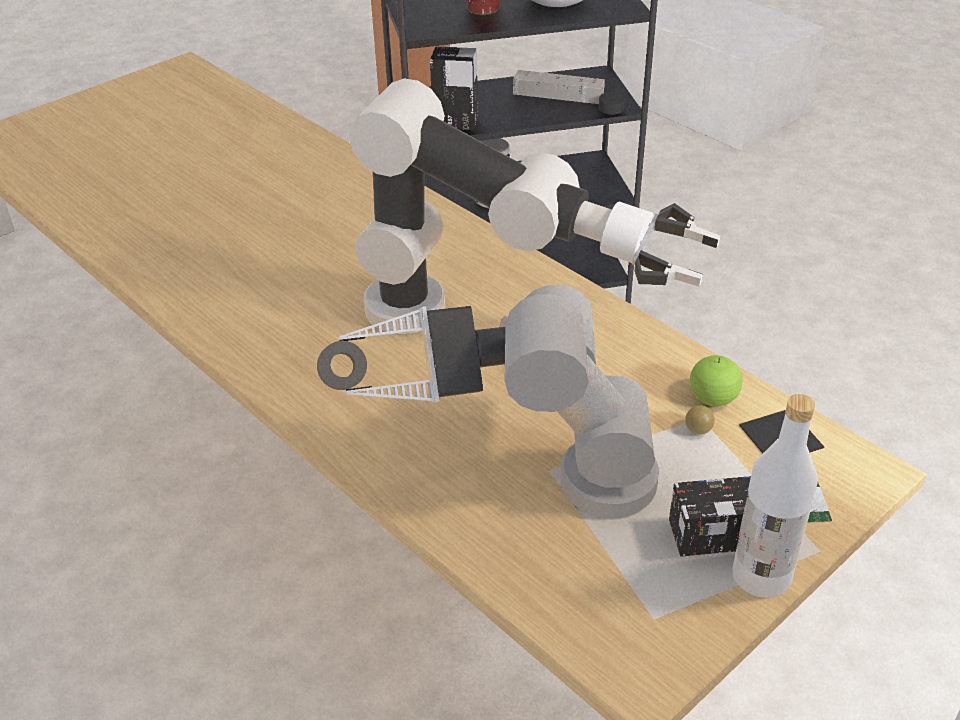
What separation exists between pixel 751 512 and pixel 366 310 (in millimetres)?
766

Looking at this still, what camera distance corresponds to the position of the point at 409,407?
1705mm

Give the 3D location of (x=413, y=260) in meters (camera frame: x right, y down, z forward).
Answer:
(-0.103, -0.154, 1.736)

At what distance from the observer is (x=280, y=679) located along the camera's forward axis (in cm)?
215.9

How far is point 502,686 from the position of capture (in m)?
2.139

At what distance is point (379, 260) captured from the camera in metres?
1.763

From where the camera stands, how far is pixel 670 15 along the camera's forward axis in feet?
12.247

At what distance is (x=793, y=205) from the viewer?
11.157 ft

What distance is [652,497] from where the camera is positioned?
154.3cm

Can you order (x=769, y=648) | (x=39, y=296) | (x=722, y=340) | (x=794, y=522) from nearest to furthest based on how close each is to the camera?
(x=794, y=522) → (x=769, y=648) → (x=722, y=340) → (x=39, y=296)

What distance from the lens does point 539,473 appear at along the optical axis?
1595mm

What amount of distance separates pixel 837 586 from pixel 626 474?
3.387 ft

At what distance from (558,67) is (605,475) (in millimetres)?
2922

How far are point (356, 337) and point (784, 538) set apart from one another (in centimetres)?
59.0

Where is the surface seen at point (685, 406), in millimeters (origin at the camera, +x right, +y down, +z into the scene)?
(311, 70, 1697)

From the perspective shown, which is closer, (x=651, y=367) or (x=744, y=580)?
(x=744, y=580)

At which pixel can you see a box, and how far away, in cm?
[708, 515], 143.2 cm

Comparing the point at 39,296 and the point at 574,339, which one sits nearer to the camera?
the point at 574,339
